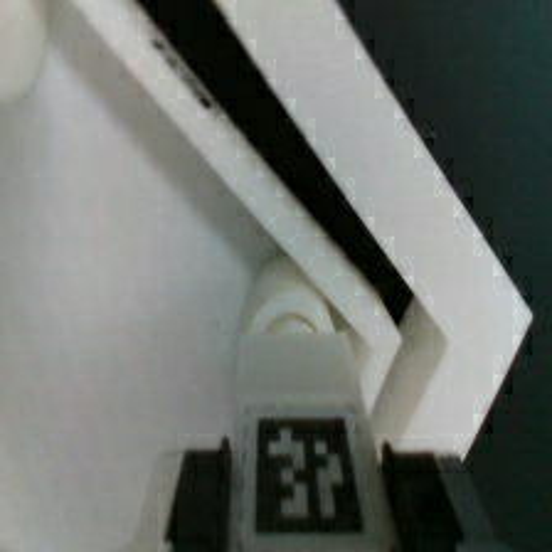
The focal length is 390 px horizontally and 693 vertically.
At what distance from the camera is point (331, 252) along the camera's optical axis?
0.125m

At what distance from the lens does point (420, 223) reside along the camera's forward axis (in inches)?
4.55

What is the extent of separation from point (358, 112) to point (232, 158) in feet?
0.124

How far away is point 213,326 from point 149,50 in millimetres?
62

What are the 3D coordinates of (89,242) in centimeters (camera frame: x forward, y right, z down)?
(14.3, -7.0, -0.6)

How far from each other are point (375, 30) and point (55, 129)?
0.113 meters

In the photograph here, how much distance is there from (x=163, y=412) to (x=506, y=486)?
0.465 ft

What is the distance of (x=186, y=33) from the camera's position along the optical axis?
13.2cm

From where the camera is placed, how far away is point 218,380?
152mm

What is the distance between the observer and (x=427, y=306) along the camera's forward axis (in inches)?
4.71

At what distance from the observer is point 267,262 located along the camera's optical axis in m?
0.145

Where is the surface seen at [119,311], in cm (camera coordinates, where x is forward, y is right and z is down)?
(14.8, -6.1, 0.9)

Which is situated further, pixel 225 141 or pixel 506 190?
pixel 506 190

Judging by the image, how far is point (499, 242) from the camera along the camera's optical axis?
0.484 ft

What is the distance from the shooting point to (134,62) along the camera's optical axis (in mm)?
113

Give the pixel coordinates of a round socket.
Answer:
(296, 316)
